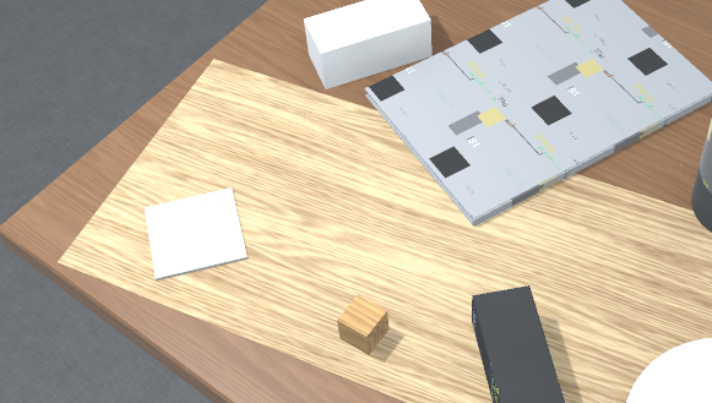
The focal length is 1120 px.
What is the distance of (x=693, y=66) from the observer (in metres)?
0.961

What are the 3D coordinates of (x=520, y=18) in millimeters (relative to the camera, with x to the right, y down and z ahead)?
(148, -164, 1012)

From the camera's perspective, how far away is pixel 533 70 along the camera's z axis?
38.27 inches

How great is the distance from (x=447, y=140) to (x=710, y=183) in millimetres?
215

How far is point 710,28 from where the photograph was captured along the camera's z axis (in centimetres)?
100.1

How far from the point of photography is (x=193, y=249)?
89.0 cm

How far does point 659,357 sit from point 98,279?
0.430 meters

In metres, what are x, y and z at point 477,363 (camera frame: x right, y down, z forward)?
(0.088, 0.117, 0.810)

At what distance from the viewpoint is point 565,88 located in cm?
95.6

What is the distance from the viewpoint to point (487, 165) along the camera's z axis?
2.988ft

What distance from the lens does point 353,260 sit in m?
0.875

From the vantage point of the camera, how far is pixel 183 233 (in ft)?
2.954

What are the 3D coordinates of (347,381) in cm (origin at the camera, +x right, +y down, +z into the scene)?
(-0.6, 13.1, 81.0)

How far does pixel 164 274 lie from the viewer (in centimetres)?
87.7
